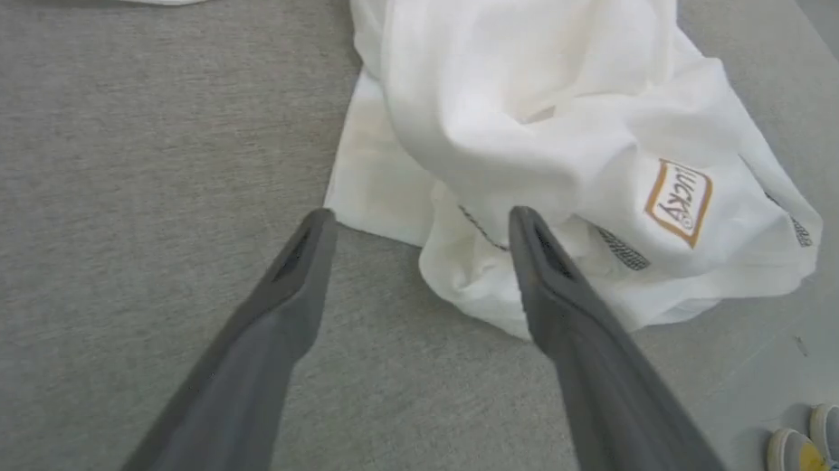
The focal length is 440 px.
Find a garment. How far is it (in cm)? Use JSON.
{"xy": [538, 80], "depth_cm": 15.3}
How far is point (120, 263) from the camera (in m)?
0.130
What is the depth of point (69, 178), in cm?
13.1
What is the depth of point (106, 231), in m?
0.131
